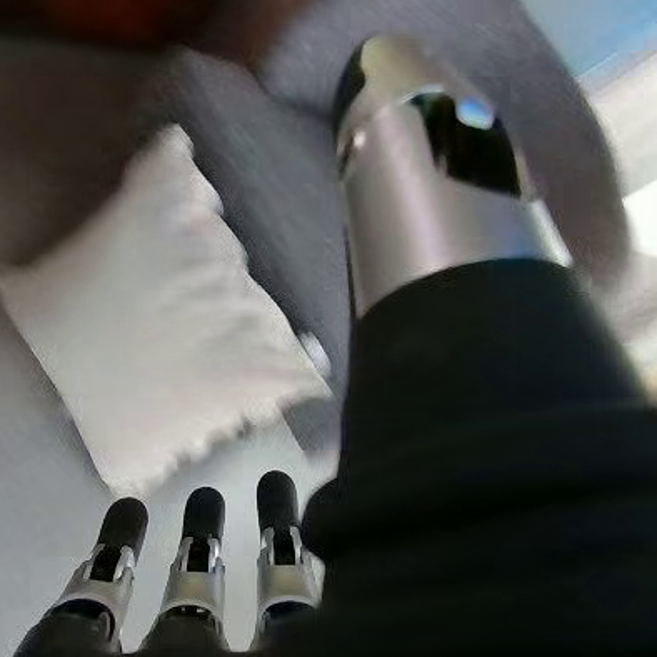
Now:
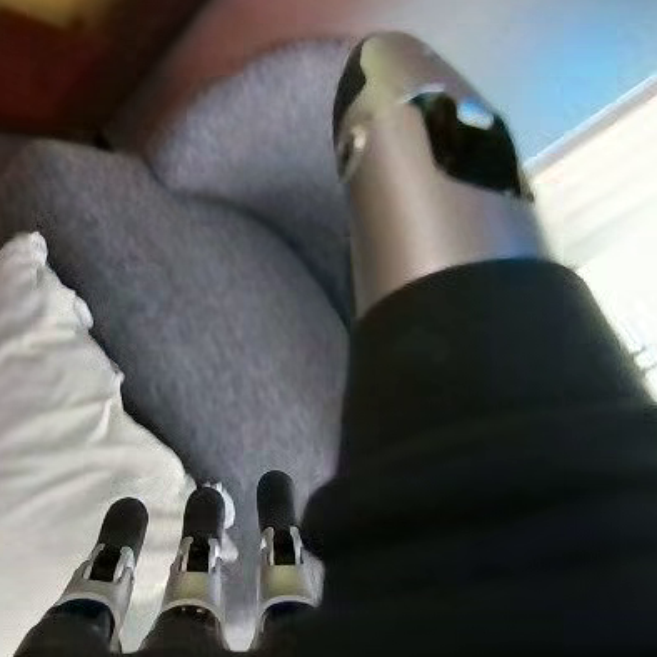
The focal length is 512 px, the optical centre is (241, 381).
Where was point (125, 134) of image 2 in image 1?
[207, 47]
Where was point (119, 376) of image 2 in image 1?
[244, 250]
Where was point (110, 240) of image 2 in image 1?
[234, 135]
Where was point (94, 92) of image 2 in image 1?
[182, 6]
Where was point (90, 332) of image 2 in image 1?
[221, 214]
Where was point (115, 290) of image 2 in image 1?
[239, 177]
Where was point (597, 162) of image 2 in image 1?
out of view
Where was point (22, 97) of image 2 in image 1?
[122, 12]
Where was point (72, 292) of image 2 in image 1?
[205, 178]
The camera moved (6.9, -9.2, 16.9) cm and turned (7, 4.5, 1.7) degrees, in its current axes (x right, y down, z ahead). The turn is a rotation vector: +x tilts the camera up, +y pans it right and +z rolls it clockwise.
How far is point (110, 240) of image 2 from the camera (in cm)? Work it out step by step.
In image 1: (234, 135)
Lens distortion: small
Without the rotation = (234, 135) rotated by (-7, -4.5, -1.7) degrees = (189, 208)
Shift in x = 189 - 110 = 79 px
Pixels from centre = 189 - 241 = -52 px
Depth = (focal length * move right - pixels from centre * move ahead) / shift = (512 * 6.9 - (-52) * 16.9) / 79 = (3532.8 - (-878.8)) / 79 = 4411.6 / 79 = 55.8 cm
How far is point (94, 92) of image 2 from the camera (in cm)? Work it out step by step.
In image 1: (182, 6)
Lens distortion: small
Without the rotation = (182, 6) rotated by (-7, -4.5, -1.7) degrees = (137, 93)
Shift in x = 137 - 94 = 43 px
Pixels from centre = 137 - 241 = -104 px
Depth = (focal length * move right - pixels from centre * move ahead) / shift = (512 * 6.9 - (-104) * 16.9) / 43 = (3532.8 - (-1757.6)) / 43 = 5290.4 / 43 = 123.0 cm
